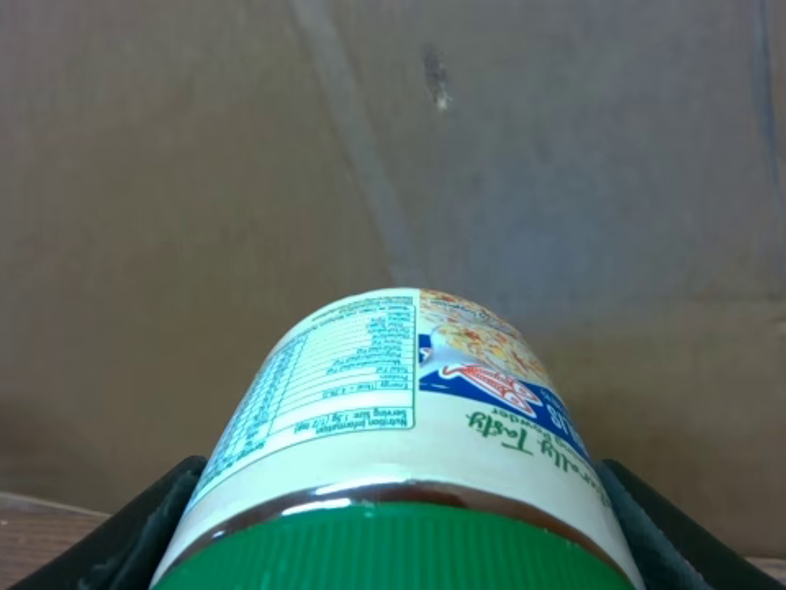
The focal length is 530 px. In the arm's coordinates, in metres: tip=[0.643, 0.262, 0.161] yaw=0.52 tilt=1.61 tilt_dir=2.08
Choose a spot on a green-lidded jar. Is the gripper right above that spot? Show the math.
Green-lidded jar: at (400, 474)
Going straight down, the gripper lands at: (415, 487)
Gap right in the picture ≈ 0.006 m, after correcting for the viewing angle (in raw pixels, the point is left of the landing spot)
Gap up in the picture ≈ -0.023 m, after correcting for the viewing angle (in raw pixels, the point is above the landing spot)
Picture right, in the arm's axes = (cos(yaw), sin(yaw)) = (cos(0.52), sin(0.52)) = (0.868, 0.497)
Picture up, in the arm's axes = (-sin(yaw), cos(yaw)) = (-0.497, 0.868)
Move = gap right × picture right + gap up × picture up = 0.006 × (0.868, 0.497) + (-0.023) × (-0.497, 0.868) = (0.017, -0.017) m
Goal = tip + move = (0.643, 0.262) + (0.017, -0.017) = (0.660, 0.245) m
Length of the move = √(0.017² + (-0.017)²) = 0.024 m
Lined up (within 0.02 m)? 0.024 ≥ 0.02, so no
